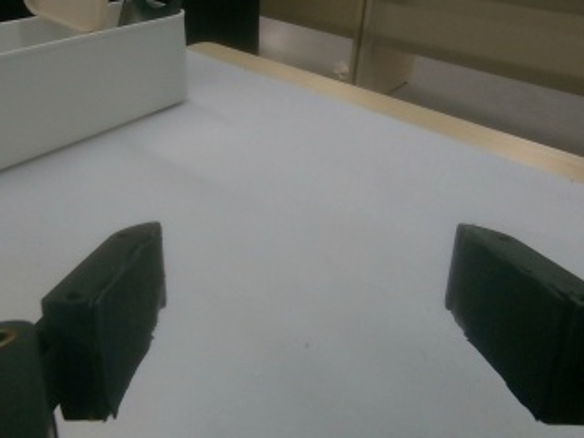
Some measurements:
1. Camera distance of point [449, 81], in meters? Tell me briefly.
Point [449, 81] appears at a camera distance of 2.337 m.
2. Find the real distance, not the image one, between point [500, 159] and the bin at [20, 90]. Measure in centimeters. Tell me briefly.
The 3D distance between point [500, 159] and the bin at [20, 90] comes to 42.3 cm.
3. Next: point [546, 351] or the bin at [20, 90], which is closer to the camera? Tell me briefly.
Looking at point [546, 351] and the bin at [20, 90], the camera sits closer to point [546, 351].
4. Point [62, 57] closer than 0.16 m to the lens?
No.
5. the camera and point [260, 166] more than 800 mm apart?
No.
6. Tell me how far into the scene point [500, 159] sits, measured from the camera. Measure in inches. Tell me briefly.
The camera sees point [500, 159] at a depth of 14.8 in.
